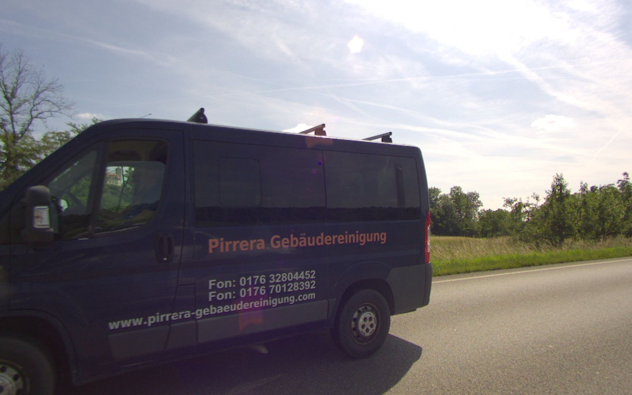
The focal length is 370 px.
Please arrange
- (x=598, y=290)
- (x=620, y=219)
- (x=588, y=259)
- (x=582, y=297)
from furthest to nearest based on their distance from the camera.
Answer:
(x=620, y=219) → (x=588, y=259) → (x=598, y=290) → (x=582, y=297)

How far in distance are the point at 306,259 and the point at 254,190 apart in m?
0.87

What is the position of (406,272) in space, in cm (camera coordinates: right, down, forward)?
(98, 79, 406)

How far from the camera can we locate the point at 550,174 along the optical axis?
24.5 m

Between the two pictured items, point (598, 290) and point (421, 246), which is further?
point (598, 290)

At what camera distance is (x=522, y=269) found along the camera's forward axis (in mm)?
9659

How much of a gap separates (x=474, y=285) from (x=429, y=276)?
619 mm

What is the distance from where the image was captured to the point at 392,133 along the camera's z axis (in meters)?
4.41

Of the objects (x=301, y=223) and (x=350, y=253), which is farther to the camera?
(x=350, y=253)

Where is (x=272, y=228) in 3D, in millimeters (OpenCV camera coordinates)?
(-383, 260, 3200)

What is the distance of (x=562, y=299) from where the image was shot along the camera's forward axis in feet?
21.2

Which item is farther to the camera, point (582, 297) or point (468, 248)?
point (582, 297)

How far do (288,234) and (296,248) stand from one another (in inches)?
5.9

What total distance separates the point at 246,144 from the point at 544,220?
2459cm

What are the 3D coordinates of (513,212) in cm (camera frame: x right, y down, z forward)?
(1324, 97, 2566)

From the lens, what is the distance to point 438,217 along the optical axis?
4.34 metres

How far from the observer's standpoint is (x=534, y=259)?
11401mm

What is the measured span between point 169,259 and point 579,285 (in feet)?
26.4

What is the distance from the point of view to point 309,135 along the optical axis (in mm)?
3548

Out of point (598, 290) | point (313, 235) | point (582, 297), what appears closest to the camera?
point (313, 235)

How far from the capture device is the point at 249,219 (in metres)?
3.35

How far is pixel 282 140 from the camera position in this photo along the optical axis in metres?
3.34

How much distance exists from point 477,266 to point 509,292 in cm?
267
